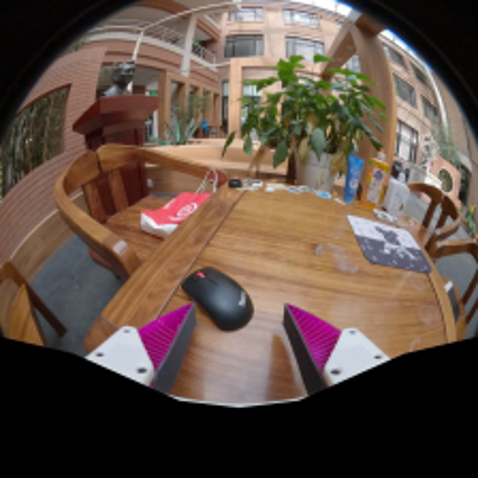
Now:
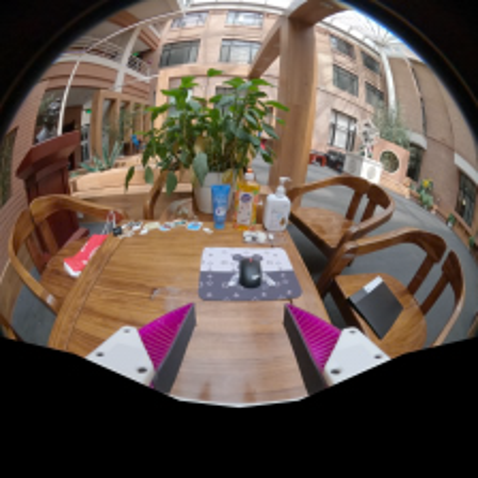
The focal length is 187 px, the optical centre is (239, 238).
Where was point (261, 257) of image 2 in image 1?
[395, 233]
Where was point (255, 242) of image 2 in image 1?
[386, 219]
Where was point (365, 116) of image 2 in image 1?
[425, 130]
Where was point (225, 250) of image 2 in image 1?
[366, 221]
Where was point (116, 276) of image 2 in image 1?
[252, 225]
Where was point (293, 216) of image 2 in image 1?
hidden
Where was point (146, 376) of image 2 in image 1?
on the gripper
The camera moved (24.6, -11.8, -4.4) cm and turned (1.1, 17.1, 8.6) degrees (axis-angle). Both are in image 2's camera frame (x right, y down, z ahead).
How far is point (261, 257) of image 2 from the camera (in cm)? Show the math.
Same point in image 1: (395, 233)
Lens distortion: too large to triangulate
Depth by eye ≈ 55.3 cm
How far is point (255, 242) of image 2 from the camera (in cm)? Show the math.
Same point in image 1: (386, 219)
Lens distortion: too large to triangulate
Depth by eye ≈ 61.2 cm
